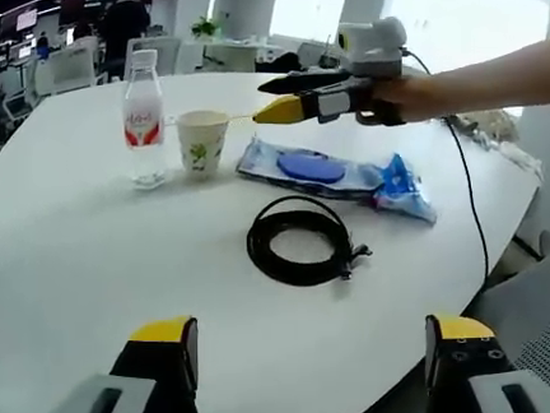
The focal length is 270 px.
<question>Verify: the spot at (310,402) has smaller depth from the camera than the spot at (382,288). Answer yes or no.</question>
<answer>yes</answer>
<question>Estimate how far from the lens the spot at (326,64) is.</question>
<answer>around 2.579 metres</answer>
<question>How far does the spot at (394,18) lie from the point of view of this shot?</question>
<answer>around 0.227 metres</answer>
